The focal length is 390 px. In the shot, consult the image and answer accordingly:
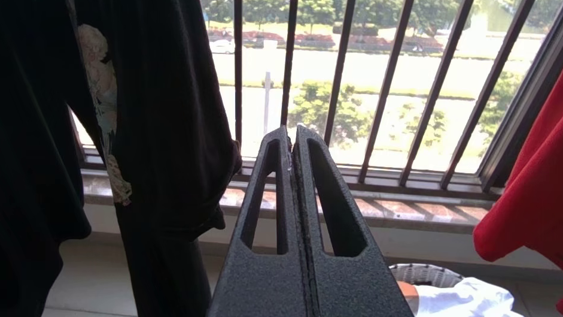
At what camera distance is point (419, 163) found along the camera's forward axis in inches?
57.90

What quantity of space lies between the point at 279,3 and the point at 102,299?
116.0 cm

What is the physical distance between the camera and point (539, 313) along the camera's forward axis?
1.339 meters

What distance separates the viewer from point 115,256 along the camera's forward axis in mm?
1462

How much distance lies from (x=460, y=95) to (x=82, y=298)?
4.828ft

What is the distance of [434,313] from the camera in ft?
3.307

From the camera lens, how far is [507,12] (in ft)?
3.681

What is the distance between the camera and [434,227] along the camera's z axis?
4.413 ft

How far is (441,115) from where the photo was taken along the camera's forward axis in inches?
52.85

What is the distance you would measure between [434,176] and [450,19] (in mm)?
565

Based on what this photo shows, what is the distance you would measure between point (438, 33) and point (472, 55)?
0.138 m

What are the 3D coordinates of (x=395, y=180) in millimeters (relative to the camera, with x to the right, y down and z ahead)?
(401, 76, 1401)

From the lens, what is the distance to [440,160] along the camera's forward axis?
1.466 m

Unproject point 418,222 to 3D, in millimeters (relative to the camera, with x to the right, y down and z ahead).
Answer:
(459, 215, 1334)

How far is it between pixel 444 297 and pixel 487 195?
54.7 centimetres

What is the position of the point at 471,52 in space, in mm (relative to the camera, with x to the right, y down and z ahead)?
(572, -321, 1202)

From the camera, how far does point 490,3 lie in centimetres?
110.7

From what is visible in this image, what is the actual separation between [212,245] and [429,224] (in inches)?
29.83
